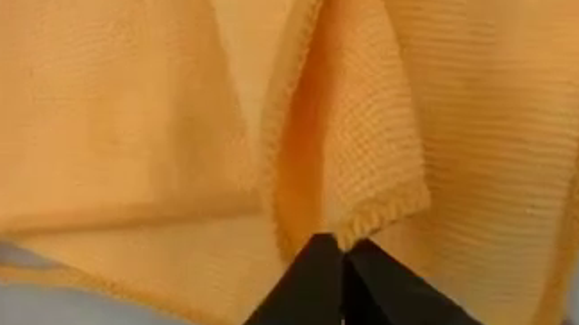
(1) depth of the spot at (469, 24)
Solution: 0.123 m
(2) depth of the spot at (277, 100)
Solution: 0.125 m
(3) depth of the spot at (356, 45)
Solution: 0.122 m
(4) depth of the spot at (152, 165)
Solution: 0.152 m
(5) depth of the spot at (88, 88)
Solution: 0.161 m
